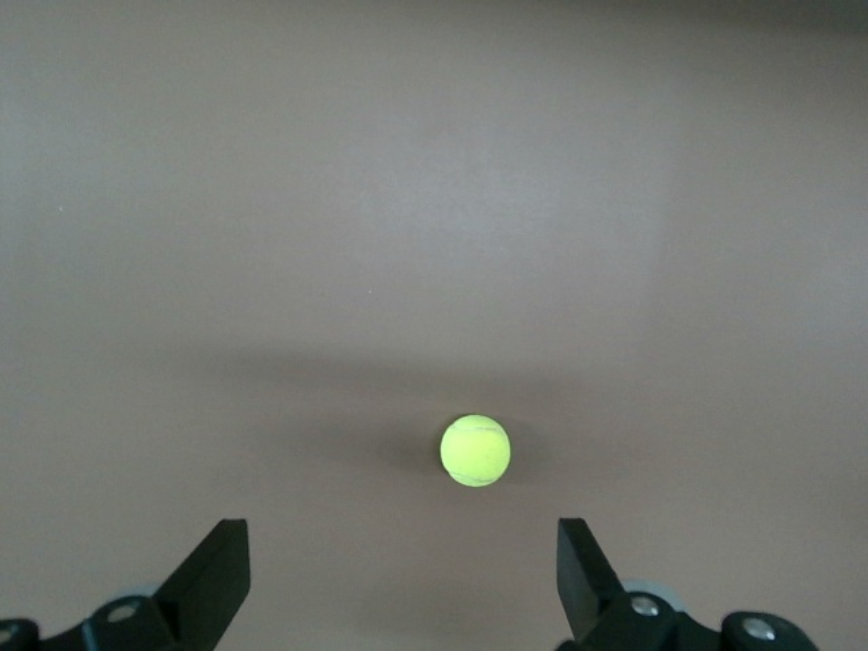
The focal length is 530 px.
- the tennis ball aperture needed (centimetres): 6.7
- range to the tennis ball (centimetres): 47.2
